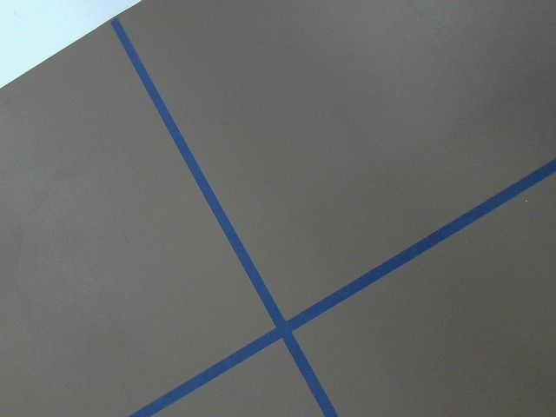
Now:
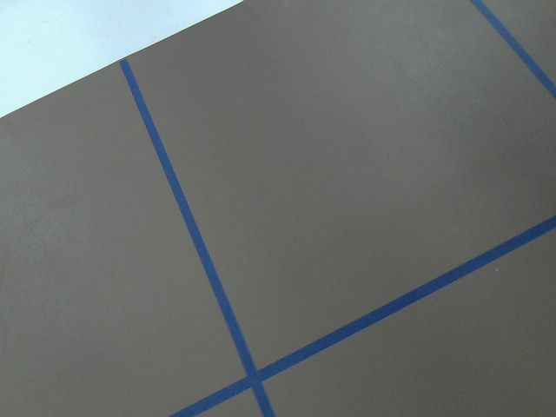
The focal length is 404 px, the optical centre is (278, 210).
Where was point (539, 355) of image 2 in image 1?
out of view
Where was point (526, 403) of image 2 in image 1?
out of view
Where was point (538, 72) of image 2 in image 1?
out of view
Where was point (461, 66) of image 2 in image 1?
out of view
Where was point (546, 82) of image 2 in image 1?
out of view
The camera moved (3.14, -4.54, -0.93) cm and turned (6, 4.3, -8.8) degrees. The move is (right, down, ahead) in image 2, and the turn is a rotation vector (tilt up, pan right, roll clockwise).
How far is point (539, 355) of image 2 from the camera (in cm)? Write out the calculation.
Match in image 1: out of view, so can't triangulate
Depth by eye ≈ 37.0 cm
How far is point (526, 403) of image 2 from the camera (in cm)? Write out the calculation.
Match in image 1: out of view, so can't triangulate
Depth by eye ≈ 35.9 cm
